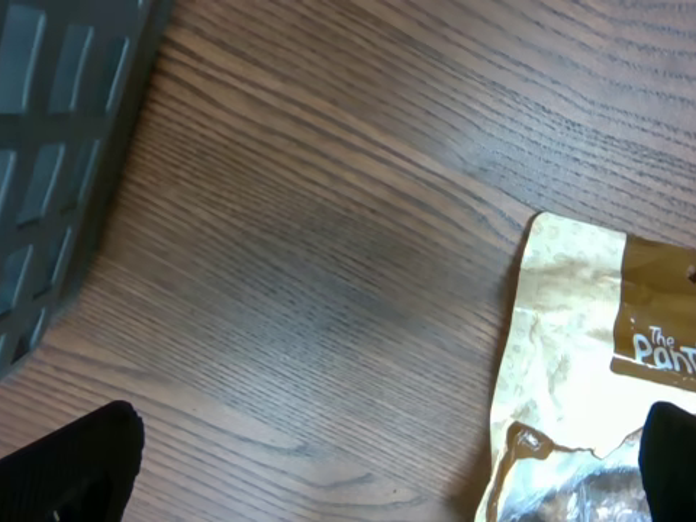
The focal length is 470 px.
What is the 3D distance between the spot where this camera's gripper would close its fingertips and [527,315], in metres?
0.13

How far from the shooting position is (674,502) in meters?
0.07

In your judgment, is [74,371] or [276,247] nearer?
[276,247]

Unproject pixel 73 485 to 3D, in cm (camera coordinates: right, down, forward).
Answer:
(-4.5, 3.7, 8.0)

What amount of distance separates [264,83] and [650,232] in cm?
18.6

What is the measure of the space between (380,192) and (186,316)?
11.7 centimetres

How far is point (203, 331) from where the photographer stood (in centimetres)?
24.5

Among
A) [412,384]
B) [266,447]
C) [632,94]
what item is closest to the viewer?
[632,94]

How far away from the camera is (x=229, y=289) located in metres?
0.24

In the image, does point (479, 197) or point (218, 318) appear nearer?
point (479, 197)

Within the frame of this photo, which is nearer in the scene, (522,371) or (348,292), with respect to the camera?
(522,371)

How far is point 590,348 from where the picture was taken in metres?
0.19

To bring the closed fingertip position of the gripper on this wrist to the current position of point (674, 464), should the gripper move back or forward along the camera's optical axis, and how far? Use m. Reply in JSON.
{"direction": "back", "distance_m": 0.023}

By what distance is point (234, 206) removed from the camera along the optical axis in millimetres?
226

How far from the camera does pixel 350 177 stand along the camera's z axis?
0.21 m

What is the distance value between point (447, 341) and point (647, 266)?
0.321 feet

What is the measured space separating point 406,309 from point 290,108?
0.352 ft

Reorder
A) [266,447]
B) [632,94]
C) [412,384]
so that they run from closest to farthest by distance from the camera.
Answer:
[632,94]
[412,384]
[266,447]

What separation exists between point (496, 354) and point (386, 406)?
0.206ft

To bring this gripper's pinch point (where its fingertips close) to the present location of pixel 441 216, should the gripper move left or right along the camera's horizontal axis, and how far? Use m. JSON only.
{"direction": "right", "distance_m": 0.037}

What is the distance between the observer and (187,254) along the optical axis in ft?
0.77

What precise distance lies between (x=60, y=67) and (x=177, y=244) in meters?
0.11

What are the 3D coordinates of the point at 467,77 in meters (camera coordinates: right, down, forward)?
(0.051, -0.078, 0.198)

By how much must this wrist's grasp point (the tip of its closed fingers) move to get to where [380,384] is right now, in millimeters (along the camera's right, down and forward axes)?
(11, 29, 146)

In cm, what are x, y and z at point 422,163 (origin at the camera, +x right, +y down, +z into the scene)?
(3.4, -4.4, 20.9)

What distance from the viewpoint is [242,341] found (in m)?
0.24

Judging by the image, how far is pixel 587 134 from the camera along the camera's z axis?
197 mm
